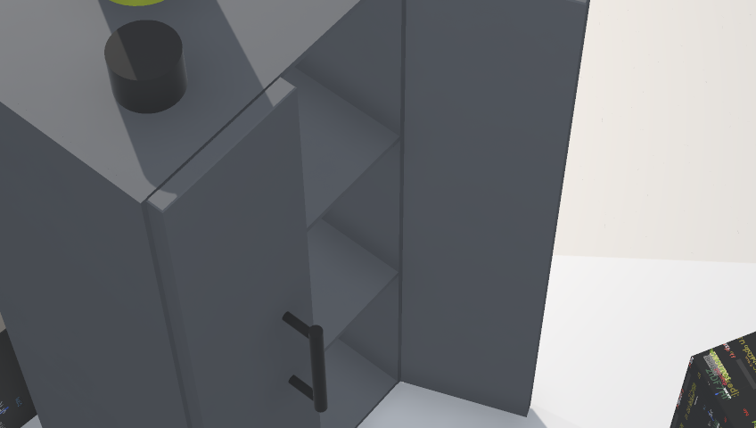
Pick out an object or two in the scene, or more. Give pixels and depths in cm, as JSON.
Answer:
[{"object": "cylinder", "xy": [146, 66], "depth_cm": 106.3}]

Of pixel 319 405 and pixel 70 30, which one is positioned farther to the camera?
pixel 319 405

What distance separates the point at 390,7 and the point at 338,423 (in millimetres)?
536

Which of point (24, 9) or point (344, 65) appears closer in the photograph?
point (24, 9)

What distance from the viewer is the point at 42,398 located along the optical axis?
5.008 ft

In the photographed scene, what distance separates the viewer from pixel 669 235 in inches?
98.35

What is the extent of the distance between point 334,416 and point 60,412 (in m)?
0.258

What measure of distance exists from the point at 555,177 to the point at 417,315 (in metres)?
0.277

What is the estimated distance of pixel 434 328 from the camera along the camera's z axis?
1541 mm

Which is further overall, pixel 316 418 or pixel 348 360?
pixel 348 360

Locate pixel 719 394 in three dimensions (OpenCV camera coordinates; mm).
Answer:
(275, 145, 1399)

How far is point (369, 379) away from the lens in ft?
5.385

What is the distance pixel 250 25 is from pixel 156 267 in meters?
0.167

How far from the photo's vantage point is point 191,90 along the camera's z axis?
109.5cm

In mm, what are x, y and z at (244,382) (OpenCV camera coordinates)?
(-99, 126, 1297)

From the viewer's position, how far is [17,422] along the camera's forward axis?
1.609 metres

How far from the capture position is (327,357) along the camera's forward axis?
1655mm

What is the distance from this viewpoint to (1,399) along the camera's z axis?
156.2 centimetres
